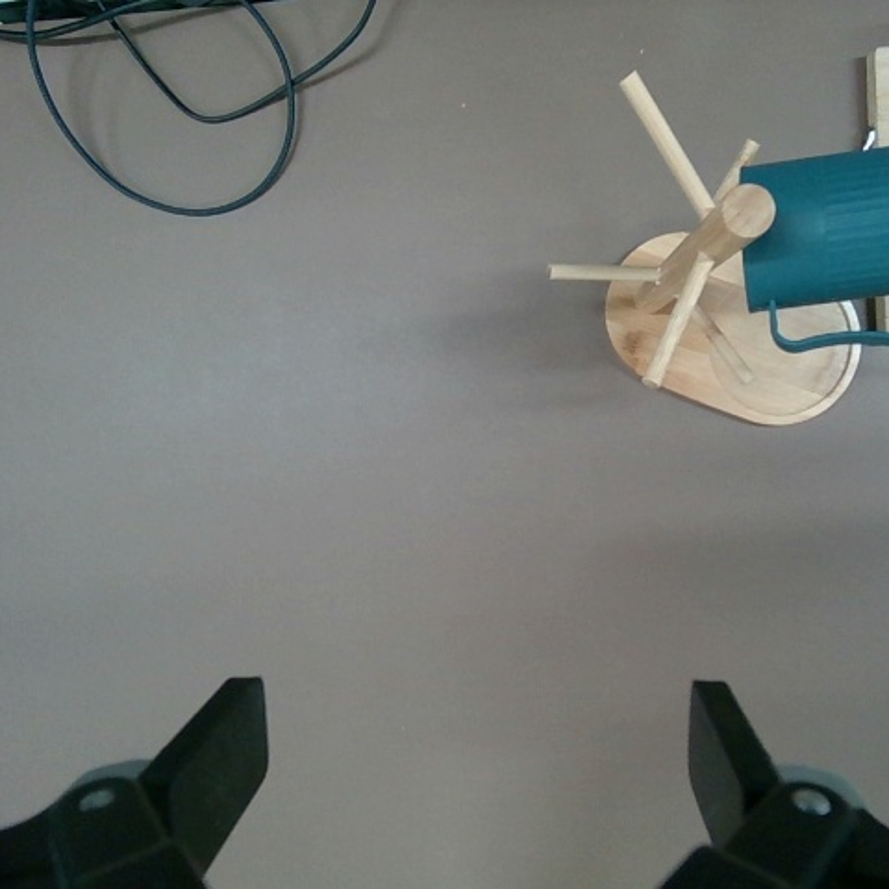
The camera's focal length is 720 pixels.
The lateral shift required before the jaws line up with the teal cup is 0.177 metres right.
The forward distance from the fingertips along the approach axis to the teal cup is 0.203 metres.
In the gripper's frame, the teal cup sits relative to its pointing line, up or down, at 0.155 metres up.
